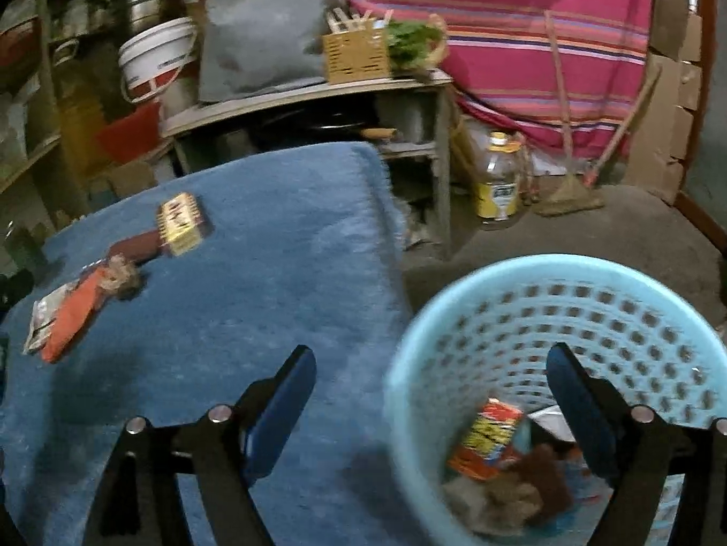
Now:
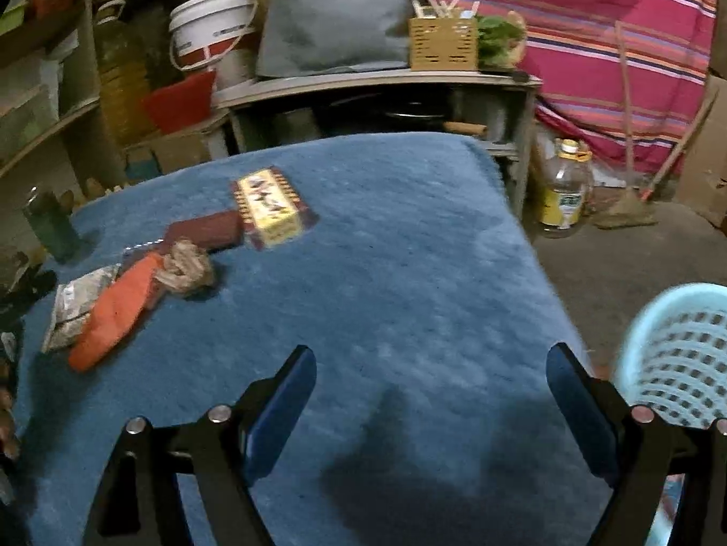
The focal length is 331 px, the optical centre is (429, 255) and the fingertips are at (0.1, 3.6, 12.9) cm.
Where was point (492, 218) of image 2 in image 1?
[338, 214]
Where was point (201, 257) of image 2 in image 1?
[127, 266]
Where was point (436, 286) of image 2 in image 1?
[273, 274]
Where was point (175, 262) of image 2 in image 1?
[110, 271]
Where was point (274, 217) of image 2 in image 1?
[180, 231]
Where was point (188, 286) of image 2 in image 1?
[118, 287]
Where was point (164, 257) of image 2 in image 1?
[105, 269]
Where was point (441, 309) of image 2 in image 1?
[271, 291]
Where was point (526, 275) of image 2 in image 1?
[348, 260]
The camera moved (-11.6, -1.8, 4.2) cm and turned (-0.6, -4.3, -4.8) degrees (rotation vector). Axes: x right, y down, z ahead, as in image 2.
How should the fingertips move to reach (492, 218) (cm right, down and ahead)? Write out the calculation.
In image 1: (338, 214)
Lens distortion: small
With the camera's turn undone = (338, 214) rotated by (0.6, 4.3, 4.8) degrees = (368, 205)
Disparity in x = 368 - 492 = -124 px
Pixels from centre = 368 - 429 = -61 px
Depth = (focal length · move right - pixels from centre · move ahead) / disparity = (331 · (-11.6) - (-61) · 4.2) / (-124) = (-3839.6 - (-256.2)) / (-124) = -3583.4 / (-124) = 28.9 cm
Right of the camera = (x - centre x) · depth / focal length = (492 - 429) · 28.9 / 331 = 5.5 cm
Down from the camera = (y - centre y) · depth / focal length = (218 - 255) · 28.9 / 331 = -3.2 cm
From the fingertips = (right, down, depth) - fingertips = (5.5, -3.2, 28.9) - (0.1, 3.6, 12.9) = (5.4, -6.8, 16.0) cm
Would closing now pinch that exact spot? no
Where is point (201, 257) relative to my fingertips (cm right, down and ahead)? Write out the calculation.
In image 1: (127, 266)
Lens distortion: too large to triangulate
Depth ≈ 21.3 cm
Right of the camera ≈ -17.9 cm
Down from the camera ≈ 0.2 cm
From the fingertips = (right, down, depth) - fingertips = (-17.9, 0.2, 21.3) - (0.1, 3.6, 12.9) = (-18.0, -3.4, 8.4) cm
Would closing now pinch that exact spot? no
